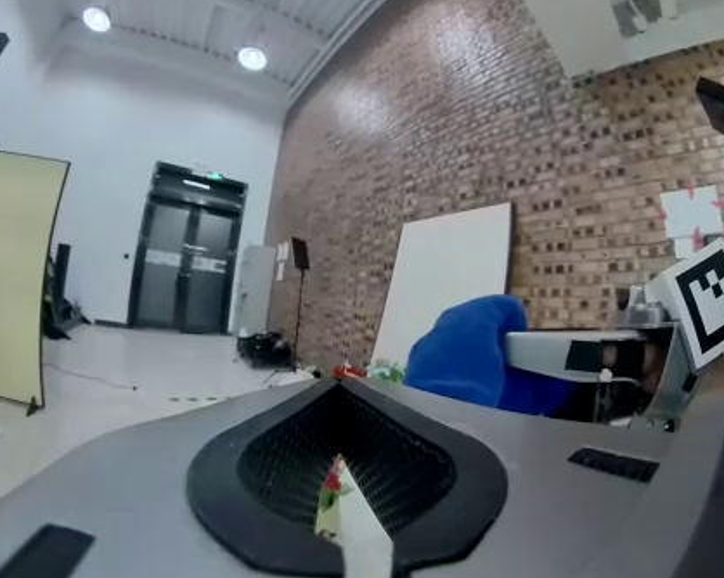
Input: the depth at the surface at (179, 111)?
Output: The camera is 3.714 meters from the surface at (179, 111).
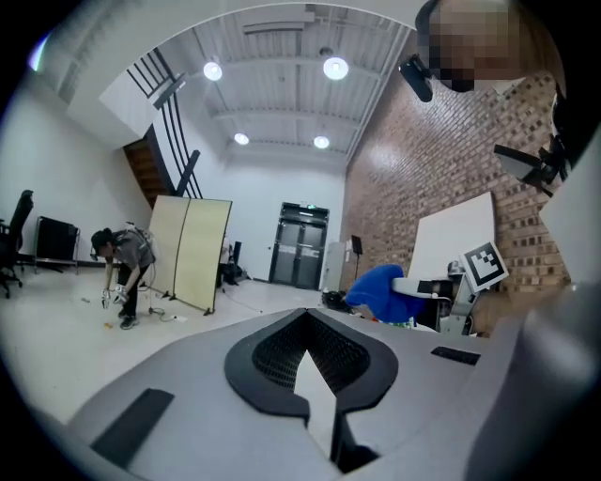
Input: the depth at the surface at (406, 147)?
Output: The camera is 1.759 meters from the surface at (406, 147).
